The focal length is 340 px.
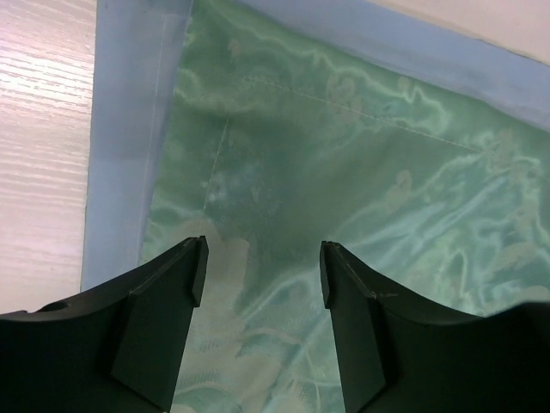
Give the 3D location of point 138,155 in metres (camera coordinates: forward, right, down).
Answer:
(0.171, -0.069, -0.028)

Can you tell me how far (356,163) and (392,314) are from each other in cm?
14.8

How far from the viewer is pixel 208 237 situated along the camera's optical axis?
0.20 m

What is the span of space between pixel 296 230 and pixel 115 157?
11.0 centimetres

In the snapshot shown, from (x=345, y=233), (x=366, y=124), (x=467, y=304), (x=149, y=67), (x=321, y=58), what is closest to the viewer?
(x=149, y=67)

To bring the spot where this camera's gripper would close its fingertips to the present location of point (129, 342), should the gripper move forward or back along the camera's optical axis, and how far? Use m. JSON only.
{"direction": "back", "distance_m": 0.070}

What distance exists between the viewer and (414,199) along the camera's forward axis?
22.7 centimetres

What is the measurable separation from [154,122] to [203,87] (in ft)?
0.10

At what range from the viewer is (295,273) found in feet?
0.73

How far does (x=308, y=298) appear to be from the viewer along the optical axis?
0.23 meters

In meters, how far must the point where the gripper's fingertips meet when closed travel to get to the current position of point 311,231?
0.07

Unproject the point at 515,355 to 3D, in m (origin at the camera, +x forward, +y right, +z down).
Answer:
(0.036, 0.026, 0.016)

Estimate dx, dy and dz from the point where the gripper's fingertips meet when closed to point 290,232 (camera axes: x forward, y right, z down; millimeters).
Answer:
(61, 15, -2)

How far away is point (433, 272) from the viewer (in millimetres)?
260

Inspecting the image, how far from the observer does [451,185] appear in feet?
0.76

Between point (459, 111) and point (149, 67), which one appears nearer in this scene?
point (149, 67)

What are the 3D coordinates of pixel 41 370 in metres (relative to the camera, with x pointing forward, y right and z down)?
(0.055, -0.038, 0.026)

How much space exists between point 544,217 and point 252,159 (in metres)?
0.25

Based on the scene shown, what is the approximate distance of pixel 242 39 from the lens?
16.3 cm

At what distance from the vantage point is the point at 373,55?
0.18 meters

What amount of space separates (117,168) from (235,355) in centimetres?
15.0

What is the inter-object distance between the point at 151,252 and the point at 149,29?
0.375ft

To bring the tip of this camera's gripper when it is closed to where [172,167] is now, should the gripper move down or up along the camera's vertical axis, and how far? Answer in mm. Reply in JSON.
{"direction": "up", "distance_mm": 39}

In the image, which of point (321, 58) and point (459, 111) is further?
point (459, 111)

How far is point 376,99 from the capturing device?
0.20m

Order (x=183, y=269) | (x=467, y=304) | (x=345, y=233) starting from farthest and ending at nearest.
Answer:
(x=467, y=304) → (x=345, y=233) → (x=183, y=269)

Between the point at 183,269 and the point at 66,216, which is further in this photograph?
the point at 66,216
